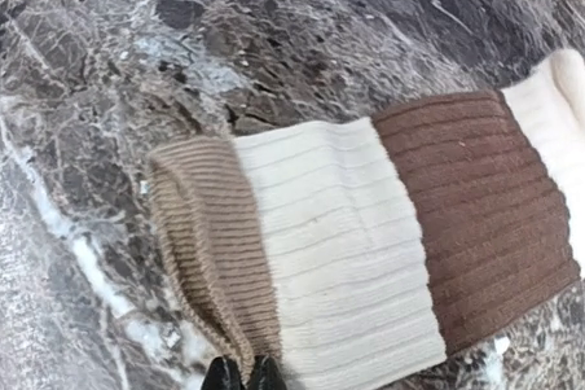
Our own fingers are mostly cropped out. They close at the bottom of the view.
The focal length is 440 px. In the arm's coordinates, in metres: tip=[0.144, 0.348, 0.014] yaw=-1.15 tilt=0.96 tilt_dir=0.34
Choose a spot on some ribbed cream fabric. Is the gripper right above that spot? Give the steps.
Ribbed cream fabric: pixel (341, 229)
Spot straight below the gripper: (242, 377)
Offset right in the image ≈ 0.026 m
Offset up in the image ≈ 0.036 m
Image right, in the arm's axes = (cos(yaw), sin(yaw)) = (cos(-1.15), sin(-1.15)) = (0.408, -0.913)
Image up, in the arm's axes = (-sin(yaw), cos(yaw)) = (0.913, 0.408)
Move = offset right * image right + offset up * image up = 0.026 * (0.408, -0.913) + 0.036 * (0.913, 0.408) = (0.043, -0.009) m
Goal = tip + move = (0.144, 0.348) + (0.043, -0.009) = (0.187, 0.339) m
Distance to move = sqrt(0.043^2 + (-0.009)^2) = 0.044 m
Lined up (within 0.02 m)? 0.044 >= 0.02, so no
